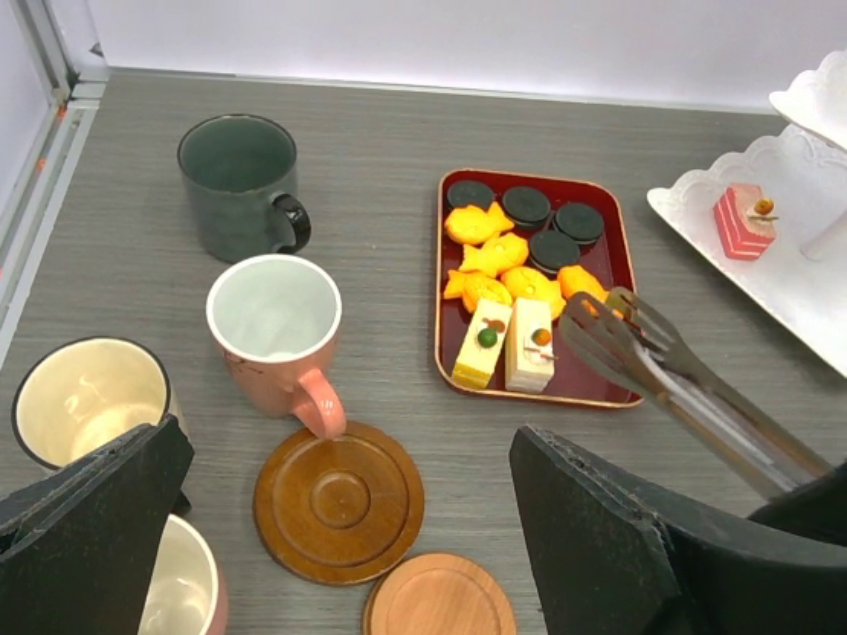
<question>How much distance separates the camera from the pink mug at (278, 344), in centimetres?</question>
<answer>43.7 centimetres</answer>
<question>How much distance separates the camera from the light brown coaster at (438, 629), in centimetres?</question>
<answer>35.7 centimetres</answer>
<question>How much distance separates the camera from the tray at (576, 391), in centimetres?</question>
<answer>46.1 centimetres</answer>
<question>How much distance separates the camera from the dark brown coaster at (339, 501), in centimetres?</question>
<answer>38.9 centimetres</answer>
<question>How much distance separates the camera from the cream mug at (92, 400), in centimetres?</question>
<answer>39.2 centimetres</answer>
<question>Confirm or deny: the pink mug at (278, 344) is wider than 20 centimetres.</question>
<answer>no</answer>
